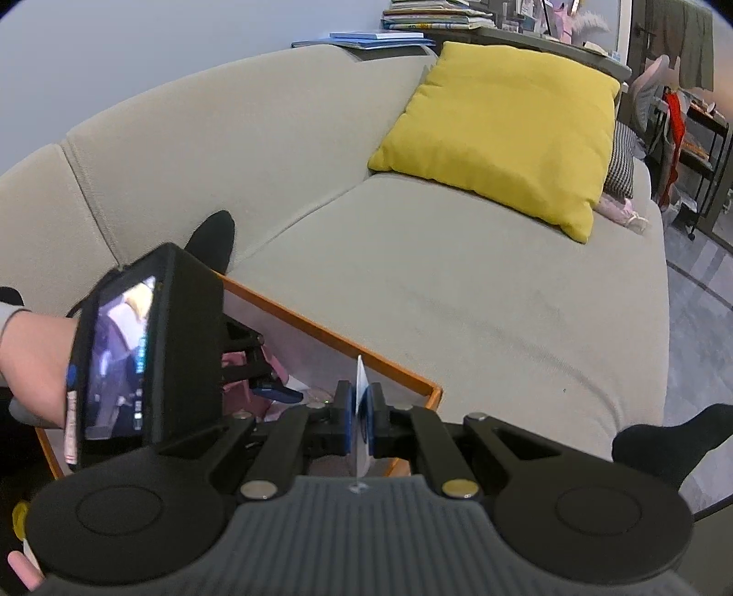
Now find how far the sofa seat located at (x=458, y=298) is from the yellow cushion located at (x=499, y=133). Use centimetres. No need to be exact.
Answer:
31 centimeters
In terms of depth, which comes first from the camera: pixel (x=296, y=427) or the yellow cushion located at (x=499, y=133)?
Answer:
pixel (x=296, y=427)
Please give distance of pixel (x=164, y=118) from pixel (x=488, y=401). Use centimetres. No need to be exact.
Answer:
51 centimeters
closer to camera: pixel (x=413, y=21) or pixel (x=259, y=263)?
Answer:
pixel (x=259, y=263)
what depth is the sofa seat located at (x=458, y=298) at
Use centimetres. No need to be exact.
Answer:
38 centimeters
